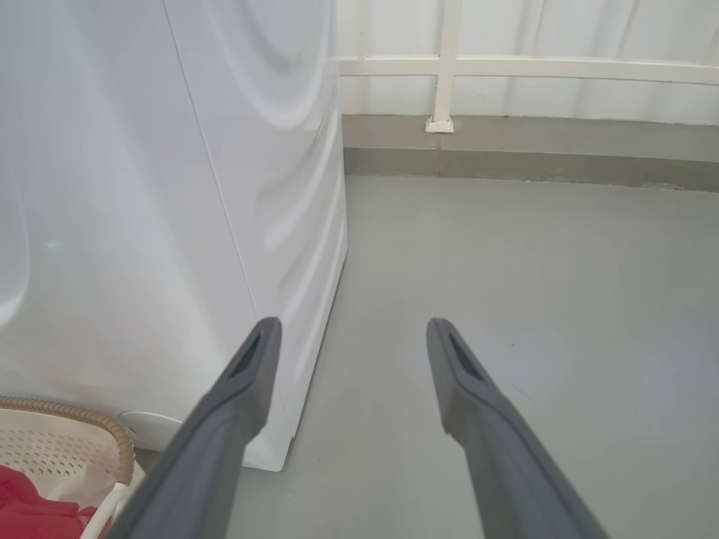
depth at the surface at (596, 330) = 54.0 cm
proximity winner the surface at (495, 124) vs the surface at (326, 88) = The surface at (326, 88)
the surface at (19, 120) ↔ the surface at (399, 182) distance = 79.4 cm
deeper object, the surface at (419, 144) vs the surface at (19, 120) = The surface at (419, 144)
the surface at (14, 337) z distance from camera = 26.1 cm
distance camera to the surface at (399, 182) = 88.3 cm
